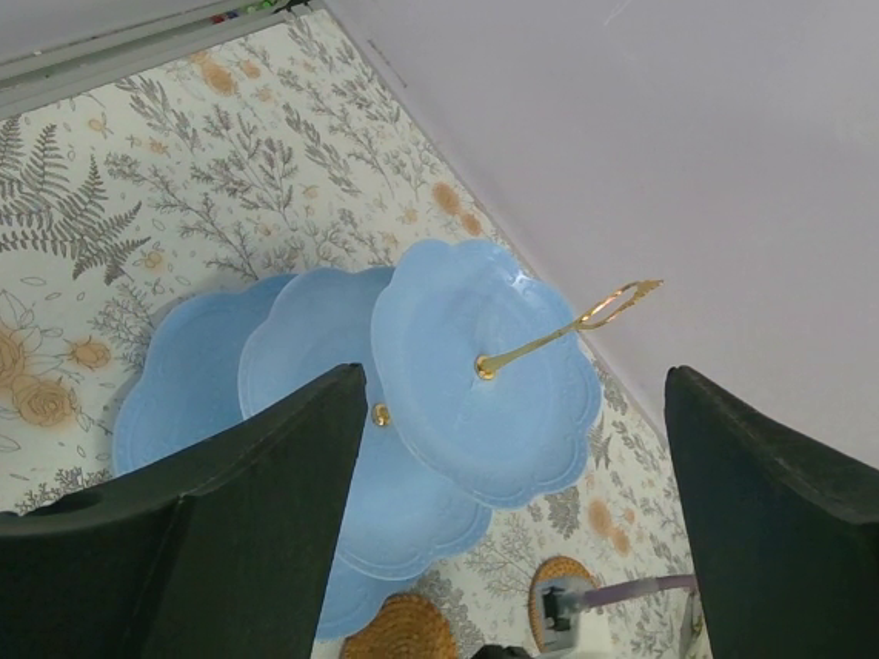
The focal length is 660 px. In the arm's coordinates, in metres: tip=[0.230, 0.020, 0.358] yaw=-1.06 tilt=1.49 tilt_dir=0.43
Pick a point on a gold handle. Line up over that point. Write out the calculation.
Gold handle: pixel (488, 365)
Where the gripper would land: (63, 583)
Offset right in the picture ≈ 0.123 m
Offset up in the picture ≈ 0.104 m
Picture right, in the arm's axes = (cos(yaw), sin(yaw)) = (cos(-1.06), sin(-1.06)) = (0.489, -0.872)
Picture up, in the arm's axes = (-sin(yaw), cos(yaw)) = (0.872, 0.489)
Move = offset right · picture right + offset up · picture up = 0.123 · (0.489, -0.872) + 0.104 · (0.872, 0.489) = (0.151, -0.056) m
Target = tip + move = (0.230, 0.020) + (0.151, -0.056) = (0.381, -0.036) m
Length of the move = √(0.151² + (-0.056)²) = 0.161 m
Lined up before moving (within 0.02 m)? 0.161 ≥ 0.02, so no
